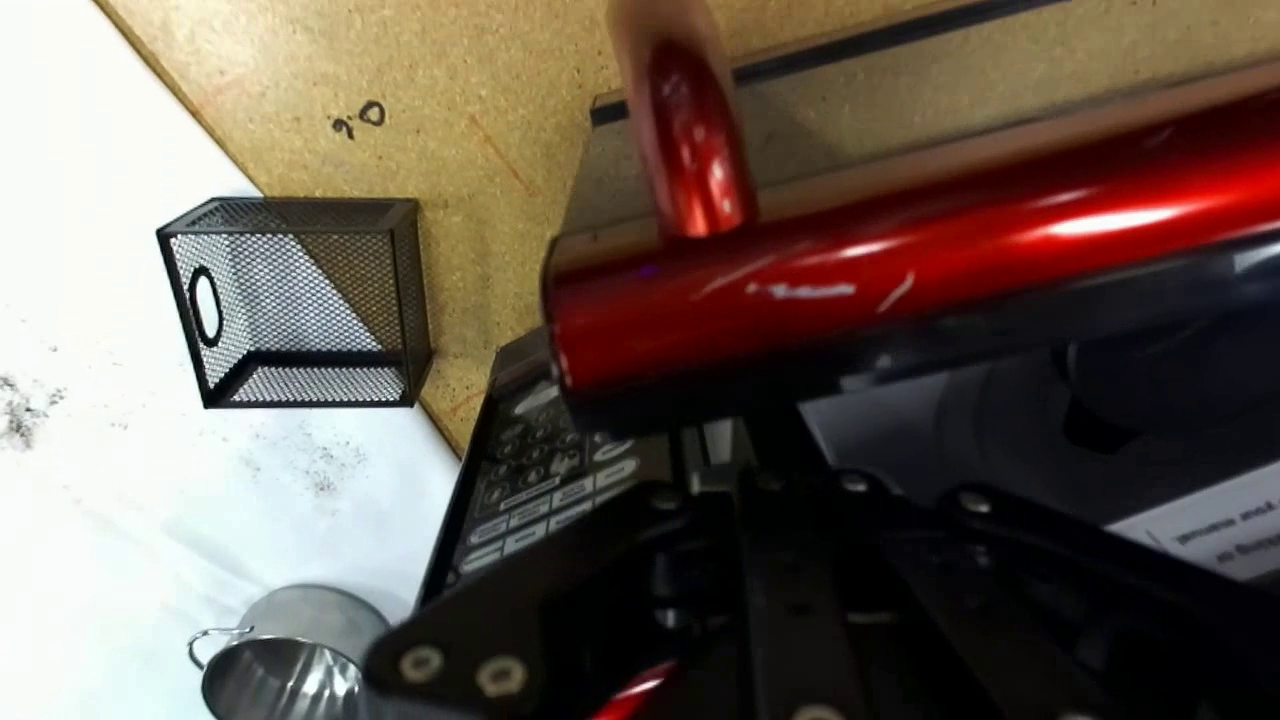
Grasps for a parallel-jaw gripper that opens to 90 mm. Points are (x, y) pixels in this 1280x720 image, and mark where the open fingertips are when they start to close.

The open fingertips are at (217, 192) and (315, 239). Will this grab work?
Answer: No

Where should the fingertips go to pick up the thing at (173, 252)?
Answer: [[302, 165], [330, 265]]

